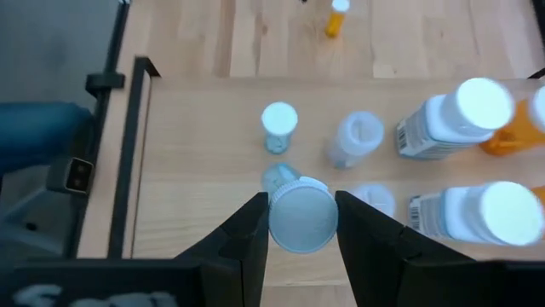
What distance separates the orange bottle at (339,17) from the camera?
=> The orange bottle at (339,17) sits 41.3 centimeters from the camera.
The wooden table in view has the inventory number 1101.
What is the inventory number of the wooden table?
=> It is 1101.
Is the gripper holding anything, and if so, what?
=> It has a small container with a round, pale lid between its black jaws.
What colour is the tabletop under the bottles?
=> The tabletop is a light tan wood colour.
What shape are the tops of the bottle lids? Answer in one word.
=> Round
